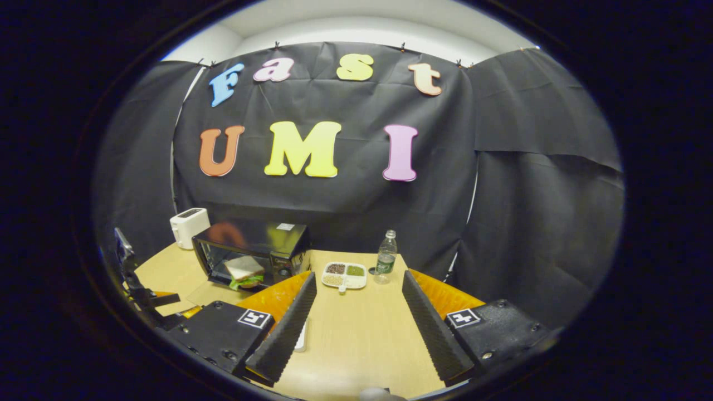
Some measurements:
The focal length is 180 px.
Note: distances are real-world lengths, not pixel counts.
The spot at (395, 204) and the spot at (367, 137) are 36.8 cm apart.
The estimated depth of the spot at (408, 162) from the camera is 76.7 cm.
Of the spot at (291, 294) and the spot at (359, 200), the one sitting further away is the spot at (359, 200).
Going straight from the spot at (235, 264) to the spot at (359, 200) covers 58.7 cm.
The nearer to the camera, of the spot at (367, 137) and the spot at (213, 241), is the spot at (213, 241).
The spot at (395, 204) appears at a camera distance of 81.8 cm.
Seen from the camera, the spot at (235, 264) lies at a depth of 44.1 cm.
